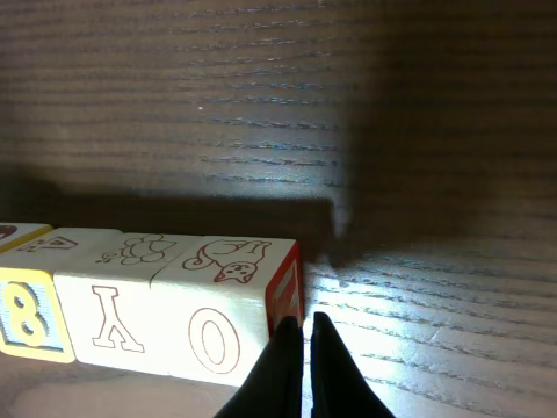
The image puts the point at <346, 281> at a depth of 4.3in.
The point at <366, 245> sits 4.1in from the camera.
The point at <380, 115> lies at a distance from the point at <273, 281> of about 1.9in.
The z-distance from the camera to the point at <454, 293> is 4.0in.
The point at <273, 281> appears at a camera distance of 3.6in.
The direct distance between the point at <454, 293> and the point at <187, 149> works out to 3.4in.
As far as I can tell, the point at <380, 115> is 3.6in from the camera.
